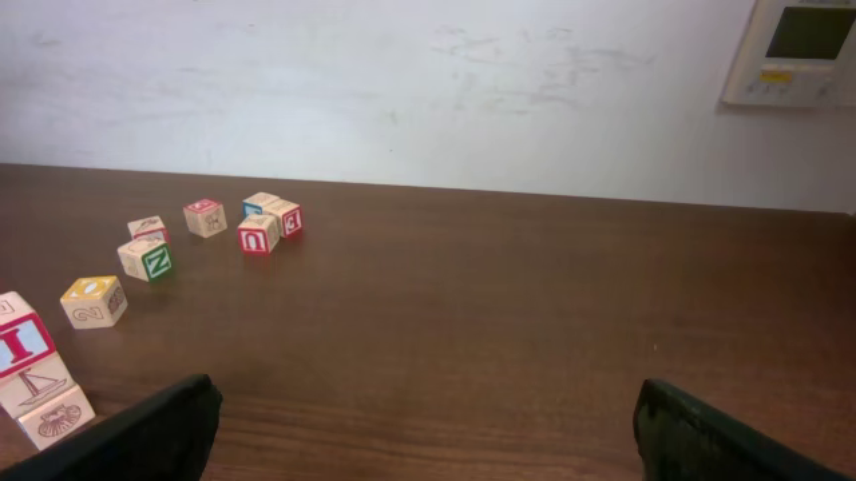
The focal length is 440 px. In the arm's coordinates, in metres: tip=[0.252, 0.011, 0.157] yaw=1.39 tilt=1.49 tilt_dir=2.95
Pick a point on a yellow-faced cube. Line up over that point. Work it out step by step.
Yellow-faced cube: at (94, 301)
Going straight down, the gripper lands: below the picture
Gap right in the picture ≈ -0.256 m
Gap up in the picture ≈ 0.204 m
Picture right, in the arm's axes = (cos(yaw), sin(yaw)) = (cos(1.39), sin(1.39)) = (0.180, 0.984)
Picture up, in the arm's axes = (-sin(yaw), cos(yaw)) = (-0.984, 0.180)
Move = gap right * picture right + gap up * picture up = -0.256 * (0.180, 0.984) + 0.204 * (-0.984, 0.180) = (-0.247, -0.215) m
Goal = tip + move = (0.252, 0.011) + (-0.247, -0.215) = (0.005, -0.204) m
Length of the move = sqrt((-0.247)^2 + (-0.215)^2) = 0.327 m
Lined up to begin with (within 0.02 m)? 0.327 >= 0.02, so no
